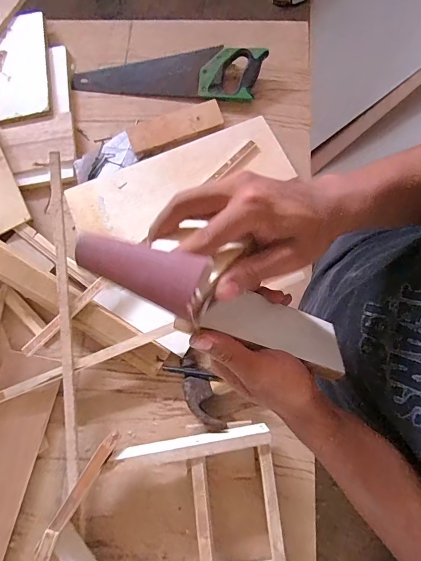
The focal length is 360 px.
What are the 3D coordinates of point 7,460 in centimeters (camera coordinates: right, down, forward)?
(-34.9, 30.8, 67.0)

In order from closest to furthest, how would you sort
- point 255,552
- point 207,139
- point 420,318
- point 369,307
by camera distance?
1. point 420,318
2. point 369,307
3. point 255,552
4. point 207,139

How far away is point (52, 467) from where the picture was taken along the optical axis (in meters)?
0.672

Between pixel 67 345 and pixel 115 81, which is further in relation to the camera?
pixel 115 81

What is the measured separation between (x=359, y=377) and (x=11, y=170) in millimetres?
765

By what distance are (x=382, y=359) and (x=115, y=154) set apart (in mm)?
669

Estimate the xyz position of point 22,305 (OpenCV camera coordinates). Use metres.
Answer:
(-0.352, 0.045, 0.698)

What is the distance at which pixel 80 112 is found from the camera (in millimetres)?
811

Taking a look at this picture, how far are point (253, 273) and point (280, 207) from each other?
5.2 centimetres

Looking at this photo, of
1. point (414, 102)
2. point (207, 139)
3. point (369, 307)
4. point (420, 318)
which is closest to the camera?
point (420, 318)

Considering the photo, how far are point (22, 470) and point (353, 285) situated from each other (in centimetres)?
64.1

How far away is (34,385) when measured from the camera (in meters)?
0.652

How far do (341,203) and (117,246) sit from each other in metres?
0.179

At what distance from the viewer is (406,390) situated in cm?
31.2

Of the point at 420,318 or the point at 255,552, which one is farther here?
the point at 255,552

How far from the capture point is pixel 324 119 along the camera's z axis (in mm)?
1379

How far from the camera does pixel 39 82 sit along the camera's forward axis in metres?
0.787

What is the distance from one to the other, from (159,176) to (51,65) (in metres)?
0.407

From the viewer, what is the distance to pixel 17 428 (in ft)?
2.200

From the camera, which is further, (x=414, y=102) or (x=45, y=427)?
(x=414, y=102)

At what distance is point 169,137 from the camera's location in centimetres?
75.3

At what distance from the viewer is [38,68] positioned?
0.797 meters

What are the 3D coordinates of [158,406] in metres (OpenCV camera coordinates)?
(-0.091, 0.223, 0.666)
